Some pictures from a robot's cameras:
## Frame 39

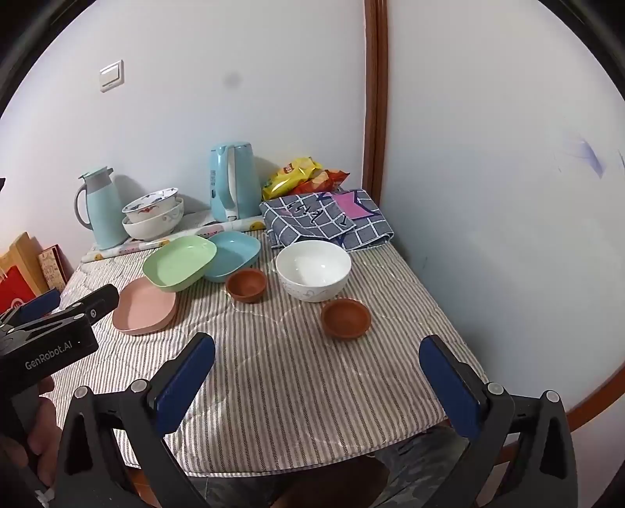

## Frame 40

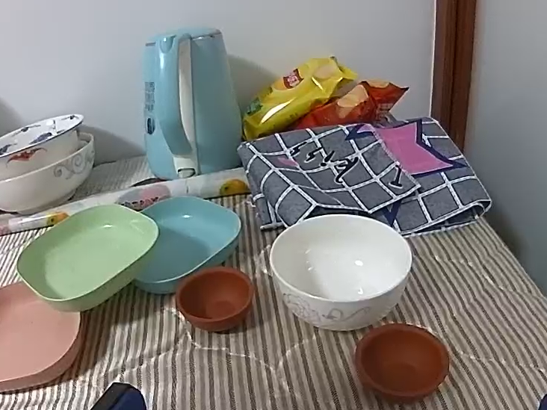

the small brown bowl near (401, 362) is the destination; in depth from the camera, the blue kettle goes closer
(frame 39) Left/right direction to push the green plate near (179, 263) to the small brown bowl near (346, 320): right.
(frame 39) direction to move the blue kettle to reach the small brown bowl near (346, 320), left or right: right
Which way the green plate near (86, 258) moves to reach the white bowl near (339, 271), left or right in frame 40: right.
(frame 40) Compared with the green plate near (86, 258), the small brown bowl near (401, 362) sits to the right in the photo.
